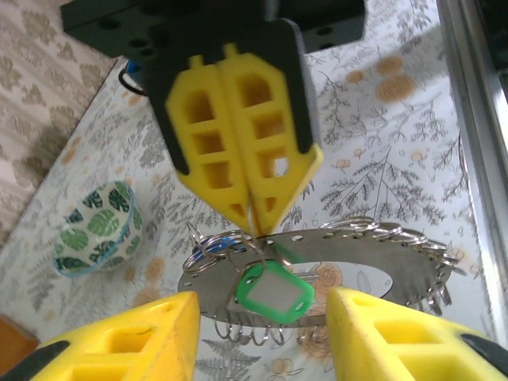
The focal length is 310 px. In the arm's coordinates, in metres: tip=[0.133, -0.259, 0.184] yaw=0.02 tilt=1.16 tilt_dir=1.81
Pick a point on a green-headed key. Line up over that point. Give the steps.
Green-headed key: at (274, 290)
Going straight down, the gripper lands at: (286, 318)
Gap right in the picture ≈ -0.003 m
Gap up in the picture ≈ 0.010 m
Picture right, in the arm's axes = (cos(yaw), sin(yaw)) = (cos(0.02), sin(0.02)) = (1.000, 0.020)
Picture up, in the arm's axes = (-sin(yaw), cos(yaw)) = (-0.020, 1.000)
Move = gap right × picture right + gap up × picture up = -0.003 × (1.000, 0.020) + 0.010 × (-0.020, 1.000) = (-0.003, 0.010) m
New position = tip + move = (0.133, -0.259) + (-0.003, 0.010) = (0.130, -0.249) m
Distance to move = √((-0.003)² + 0.010²) = 0.010 m
Lined up before the move (within 0.02 m)? 0.010 < 0.02, so yes
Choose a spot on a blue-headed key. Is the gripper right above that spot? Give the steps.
Blue-headed key: at (224, 240)
Going straight down, the gripper lands at: (286, 318)
Gap right in the picture ≈ -0.018 m
Gap up in the picture ≈ 0.028 m
Picture right, in the arm's axes = (cos(yaw), sin(yaw)) = (cos(0.02), sin(0.02)) = (1.000, 0.020)
Picture up, in the arm's axes = (-sin(yaw), cos(yaw)) = (-0.020, 1.000)
Move = gap right × picture right + gap up × picture up = -0.018 × (1.000, 0.020) + 0.028 × (-0.020, 1.000) = (-0.019, 0.028) m
New position = tip + move = (0.133, -0.259) + (-0.019, 0.028) = (0.114, -0.231) m
Distance to move = √((-0.019)² + 0.028²) = 0.034 m
Lined up (within 0.02 m)? 0.034 ≥ 0.02, so no
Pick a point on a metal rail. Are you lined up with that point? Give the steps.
Metal rail: at (476, 119)
Going straight down, the gripper lands at: (286, 318)
Gap right in the picture ≈ 0.137 m
Gap up in the picture ≈ 0.190 m
Picture right, in the arm's axes = (cos(yaw), sin(yaw)) = (cos(0.02), sin(0.02)) = (1.000, 0.020)
Picture up, in the arm's axes = (-sin(yaw), cos(yaw)) = (-0.020, 1.000)
Move = gap right × picture right + gap up × picture up = 0.137 × (1.000, 0.020) + 0.190 × (-0.020, 1.000) = (0.133, 0.193) m
New position = tip + move = (0.133, -0.259) + (0.133, 0.193) = (0.266, -0.066) m
Distance to move = √(0.133² + 0.193²) = 0.234 m
Lined up (within 0.02 m)? 0.234 ≥ 0.02, so no
